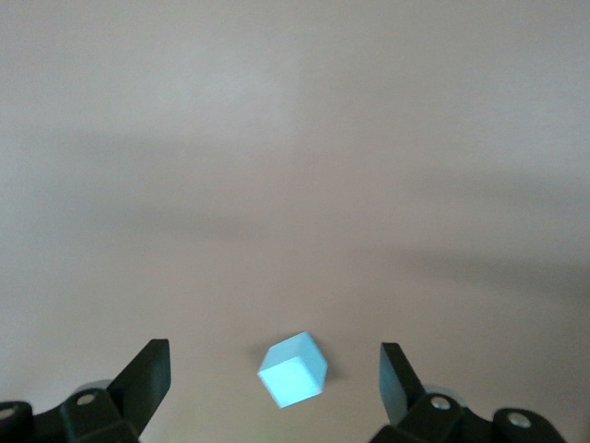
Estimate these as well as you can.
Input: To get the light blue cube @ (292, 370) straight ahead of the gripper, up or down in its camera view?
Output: down
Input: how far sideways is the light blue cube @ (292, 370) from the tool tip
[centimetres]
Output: right 0.3
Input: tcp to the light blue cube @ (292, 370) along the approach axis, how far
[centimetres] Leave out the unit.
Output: 26.9
